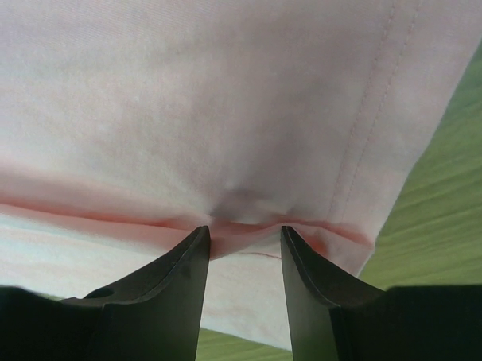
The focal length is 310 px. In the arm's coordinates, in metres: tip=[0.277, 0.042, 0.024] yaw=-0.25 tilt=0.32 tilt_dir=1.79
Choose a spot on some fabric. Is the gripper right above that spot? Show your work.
Fabric: at (160, 118)
Spot straight below the gripper: (246, 222)
Gap right in the image ≈ -0.034 m
Gap up in the image ≈ 0.054 m
Image right, in the arm's axes = (cos(yaw), sin(yaw)) = (cos(-0.25), sin(-0.25)) = (0.969, -0.247)
Image up, in the arm's axes = (-sin(yaw), cos(yaw)) = (0.247, 0.969)
Move = gap right × image right + gap up × image up = -0.034 × (0.969, -0.247) + 0.054 × (0.247, 0.969) = (-0.020, 0.061) m
New position = tip + move = (0.277, 0.042) + (-0.020, 0.061) = (0.257, 0.103) m
Length of the move = √((-0.020)² + 0.061²) = 0.064 m
Lined up (within 0.02 m)? 0.064 ≥ 0.02, so no
